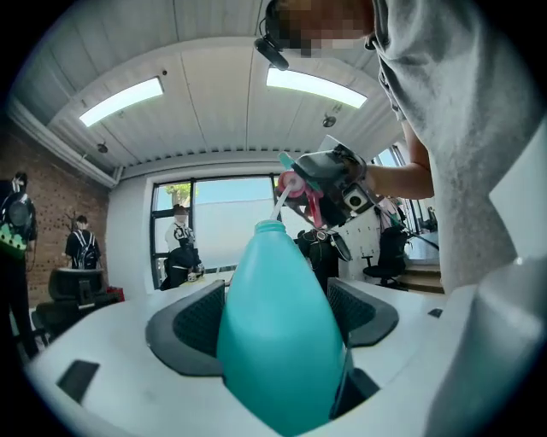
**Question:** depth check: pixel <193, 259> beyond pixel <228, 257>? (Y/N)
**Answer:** N.

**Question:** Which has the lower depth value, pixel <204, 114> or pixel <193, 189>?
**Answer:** Pixel <204, 114>.

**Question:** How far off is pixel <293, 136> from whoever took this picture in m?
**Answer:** 2.14 m.

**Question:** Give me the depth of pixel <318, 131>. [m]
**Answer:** 2.04 m.

